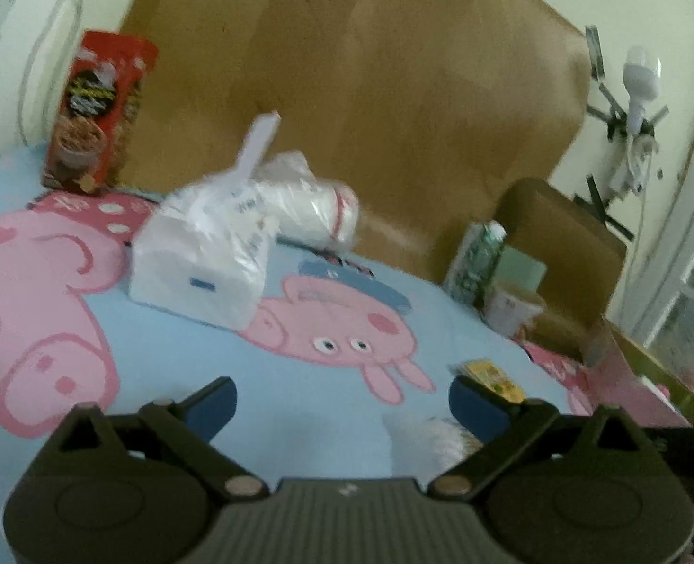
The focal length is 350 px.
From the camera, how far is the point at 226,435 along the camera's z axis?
5.79 inches

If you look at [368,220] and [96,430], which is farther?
[368,220]

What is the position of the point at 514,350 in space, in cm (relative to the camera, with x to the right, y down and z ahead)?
(20.7, 8.3, 39.4)

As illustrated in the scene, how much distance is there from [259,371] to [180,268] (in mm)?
78

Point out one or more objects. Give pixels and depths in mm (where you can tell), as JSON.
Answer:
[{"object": "cloth", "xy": [292, 399], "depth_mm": 189}, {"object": "yellow packet", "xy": [493, 380]}, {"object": "white tissue pack", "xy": [202, 262], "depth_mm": 198}, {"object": "red snack box", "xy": [98, 110], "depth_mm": 274}]

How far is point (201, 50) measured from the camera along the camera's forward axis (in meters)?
0.401

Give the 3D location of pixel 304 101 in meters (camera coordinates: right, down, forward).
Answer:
(-0.061, -0.257, 0.453)

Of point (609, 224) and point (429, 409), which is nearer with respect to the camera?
point (429, 409)

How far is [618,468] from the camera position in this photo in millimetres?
49

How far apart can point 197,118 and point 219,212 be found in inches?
13.27

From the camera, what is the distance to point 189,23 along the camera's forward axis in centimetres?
37.7

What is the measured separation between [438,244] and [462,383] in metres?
0.459

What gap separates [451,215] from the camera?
1.782 feet

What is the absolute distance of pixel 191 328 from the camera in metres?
0.203

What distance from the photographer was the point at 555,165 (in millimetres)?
511

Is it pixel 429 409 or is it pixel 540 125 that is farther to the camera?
pixel 540 125

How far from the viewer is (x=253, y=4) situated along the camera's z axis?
0.378 m

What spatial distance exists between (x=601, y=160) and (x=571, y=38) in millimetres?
242
